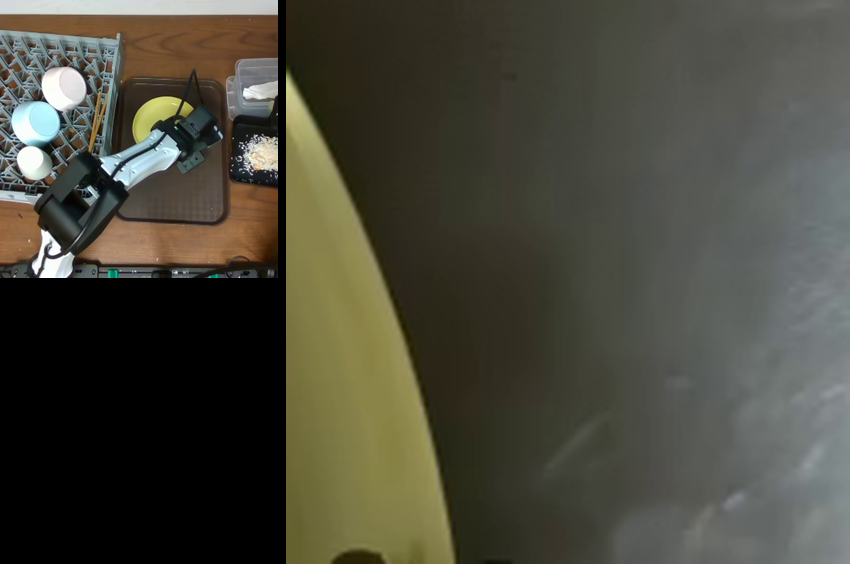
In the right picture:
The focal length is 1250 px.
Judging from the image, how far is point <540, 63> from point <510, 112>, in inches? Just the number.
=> 0.2
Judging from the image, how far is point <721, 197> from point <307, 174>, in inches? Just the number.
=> 1.3
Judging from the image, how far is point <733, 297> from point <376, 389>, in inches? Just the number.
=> 1.2
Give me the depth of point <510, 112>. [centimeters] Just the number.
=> 9.9
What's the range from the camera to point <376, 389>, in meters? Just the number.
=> 0.101
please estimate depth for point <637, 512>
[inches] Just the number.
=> 4.2
